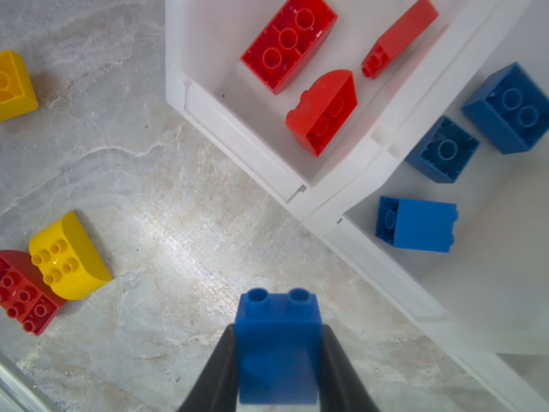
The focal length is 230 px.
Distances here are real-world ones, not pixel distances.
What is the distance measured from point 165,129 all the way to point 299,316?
17.3cm

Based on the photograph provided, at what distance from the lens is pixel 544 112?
15.5 centimetres

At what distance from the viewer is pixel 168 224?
0.20m

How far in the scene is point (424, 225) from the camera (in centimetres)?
15.3

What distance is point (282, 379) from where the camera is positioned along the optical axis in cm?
8.6

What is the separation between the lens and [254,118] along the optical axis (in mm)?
184

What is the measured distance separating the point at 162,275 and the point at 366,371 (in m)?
0.19

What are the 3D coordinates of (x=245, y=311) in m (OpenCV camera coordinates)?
(-0.011, 0.037, 0.087)

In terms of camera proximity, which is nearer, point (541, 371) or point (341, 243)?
point (341, 243)

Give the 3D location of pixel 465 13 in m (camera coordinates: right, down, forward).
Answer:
(0.085, -0.080, 0.101)

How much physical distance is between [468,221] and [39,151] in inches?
14.02

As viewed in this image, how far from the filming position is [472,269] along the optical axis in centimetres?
15.7

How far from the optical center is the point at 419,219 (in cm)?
15.2

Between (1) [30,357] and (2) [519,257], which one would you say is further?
(1) [30,357]

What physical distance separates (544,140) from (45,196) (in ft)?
1.33

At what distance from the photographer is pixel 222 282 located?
199 millimetres

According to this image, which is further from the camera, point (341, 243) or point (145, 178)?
point (145, 178)
